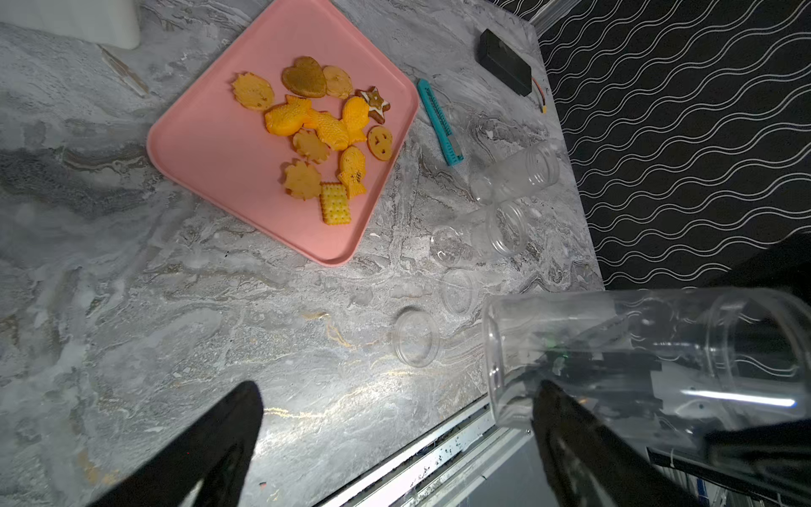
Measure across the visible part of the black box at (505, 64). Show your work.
Physical size ≈ 15.5 cm
Edge pixels: (478, 40), (533, 90)
Apparent size = √((533 − 478)² + (90 − 40)²) = 74 px
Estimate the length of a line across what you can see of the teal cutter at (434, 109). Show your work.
Physical size ≈ 14.4 cm
Edge pixels: (422, 79), (457, 165)
Apparent size = √((457 − 422)² + (165 − 79)²) = 93 px
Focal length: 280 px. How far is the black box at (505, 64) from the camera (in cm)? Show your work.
Depth = focal length × physical size / apparent size = 280 × 15.5 / 74 = 58.6 cm
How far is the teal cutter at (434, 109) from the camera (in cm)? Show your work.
Depth = focal length × physical size / apparent size = 280 × 14.4 / 93 = 43.4 cm
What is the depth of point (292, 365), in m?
0.289
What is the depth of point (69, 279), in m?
0.219
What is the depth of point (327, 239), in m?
0.332
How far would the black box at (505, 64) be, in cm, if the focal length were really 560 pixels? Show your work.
Depth = focal length × physical size / apparent size = 560 × 15.5 / 74 = 117.3 cm
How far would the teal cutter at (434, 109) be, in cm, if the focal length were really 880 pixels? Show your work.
Depth = focal length × physical size / apparent size = 880 × 14.4 / 93 = 136.3 cm
